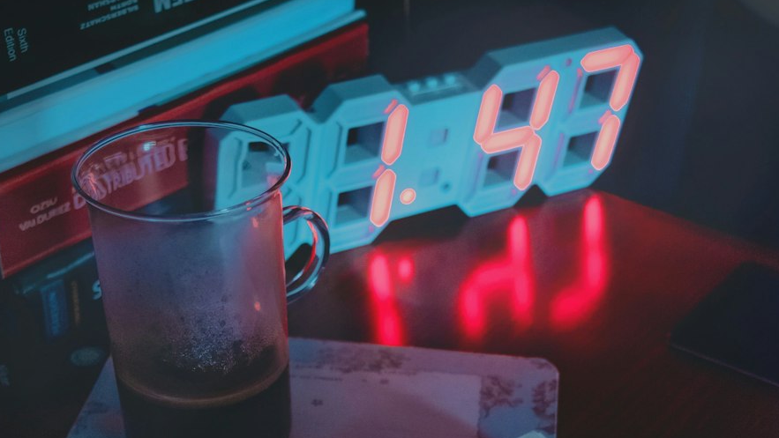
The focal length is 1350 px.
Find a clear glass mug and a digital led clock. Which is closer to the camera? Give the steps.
Clear glass mug: pixel (198, 291), depth ≈ 48.4 cm
Digital led clock: pixel (455, 133), depth ≈ 63.4 cm
Depths: 48.4 < 63.4
Answer: clear glass mug
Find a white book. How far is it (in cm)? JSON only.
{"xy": [147, 79], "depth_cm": 56.1}
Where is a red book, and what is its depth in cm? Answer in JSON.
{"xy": [45, 181], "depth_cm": 53.5}
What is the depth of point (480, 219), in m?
0.672
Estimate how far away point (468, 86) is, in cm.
62.5
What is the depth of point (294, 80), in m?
0.613
